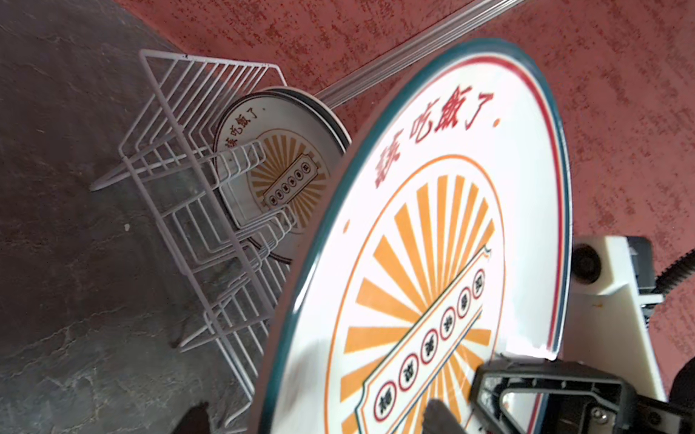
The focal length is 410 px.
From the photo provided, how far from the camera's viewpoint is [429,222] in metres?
0.141

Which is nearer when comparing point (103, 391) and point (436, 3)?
point (103, 391)

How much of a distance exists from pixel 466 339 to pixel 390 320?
0.064 metres

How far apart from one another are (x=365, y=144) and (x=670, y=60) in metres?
0.846

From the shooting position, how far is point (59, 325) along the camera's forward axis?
0.266m

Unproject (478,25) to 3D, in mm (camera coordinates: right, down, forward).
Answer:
(256, -355, 812)

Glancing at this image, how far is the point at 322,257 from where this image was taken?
0.085m

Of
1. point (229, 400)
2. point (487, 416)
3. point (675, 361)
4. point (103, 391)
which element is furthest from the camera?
point (675, 361)

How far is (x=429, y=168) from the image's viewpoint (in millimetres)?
132

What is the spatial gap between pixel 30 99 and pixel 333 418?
0.341 m

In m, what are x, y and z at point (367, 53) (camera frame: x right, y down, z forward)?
(0.037, -0.308, 0.811)

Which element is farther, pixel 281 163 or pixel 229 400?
pixel 281 163

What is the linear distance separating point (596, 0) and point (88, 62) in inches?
32.68

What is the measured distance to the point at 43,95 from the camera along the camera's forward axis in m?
0.317

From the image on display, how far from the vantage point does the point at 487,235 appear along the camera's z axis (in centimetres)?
17.9

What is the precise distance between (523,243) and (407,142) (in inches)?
4.47

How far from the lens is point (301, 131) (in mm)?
444

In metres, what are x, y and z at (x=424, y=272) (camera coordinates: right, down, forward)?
(0.026, 0.018, 0.147)

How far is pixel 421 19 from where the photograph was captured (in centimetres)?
78.2

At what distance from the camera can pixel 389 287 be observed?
13.0 centimetres

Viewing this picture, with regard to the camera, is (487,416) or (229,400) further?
(229,400)

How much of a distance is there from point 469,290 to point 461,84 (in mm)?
86

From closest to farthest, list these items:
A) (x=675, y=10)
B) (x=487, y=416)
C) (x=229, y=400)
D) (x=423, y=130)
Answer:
(x=423, y=130)
(x=487, y=416)
(x=229, y=400)
(x=675, y=10)
